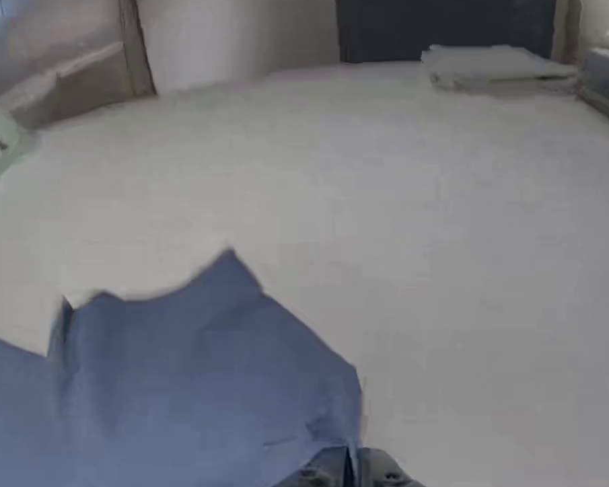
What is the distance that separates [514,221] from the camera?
1.032 feet

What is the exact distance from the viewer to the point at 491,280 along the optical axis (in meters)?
0.26

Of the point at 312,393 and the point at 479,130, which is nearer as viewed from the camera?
the point at 312,393

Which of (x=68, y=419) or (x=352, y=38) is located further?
(x=352, y=38)

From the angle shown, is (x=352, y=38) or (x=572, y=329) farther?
(x=352, y=38)

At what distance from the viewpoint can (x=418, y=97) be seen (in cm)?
68.3

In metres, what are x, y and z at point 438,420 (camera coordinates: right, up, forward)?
(0.070, -0.094, 0.179)

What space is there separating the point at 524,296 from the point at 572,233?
112mm

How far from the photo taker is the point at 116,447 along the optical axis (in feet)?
0.59

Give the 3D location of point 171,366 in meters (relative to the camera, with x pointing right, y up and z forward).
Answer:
(-0.084, -0.073, 0.220)

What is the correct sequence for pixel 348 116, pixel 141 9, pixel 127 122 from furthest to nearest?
pixel 141 9 > pixel 127 122 > pixel 348 116

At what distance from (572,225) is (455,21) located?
2447mm

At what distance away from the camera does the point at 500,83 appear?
0.65 m

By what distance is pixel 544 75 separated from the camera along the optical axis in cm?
62.7

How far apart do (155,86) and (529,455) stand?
9.704ft

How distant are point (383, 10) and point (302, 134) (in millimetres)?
2145

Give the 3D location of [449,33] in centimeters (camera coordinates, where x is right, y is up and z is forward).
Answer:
(90.1, 142.2, 219.0)

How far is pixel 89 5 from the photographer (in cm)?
189.8

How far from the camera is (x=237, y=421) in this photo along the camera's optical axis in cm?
18.4

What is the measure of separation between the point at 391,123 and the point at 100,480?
56.6 centimetres

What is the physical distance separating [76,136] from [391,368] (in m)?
1.13

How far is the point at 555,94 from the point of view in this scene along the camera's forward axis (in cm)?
64.4

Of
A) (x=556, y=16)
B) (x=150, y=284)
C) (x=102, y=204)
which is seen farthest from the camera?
(x=556, y=16)
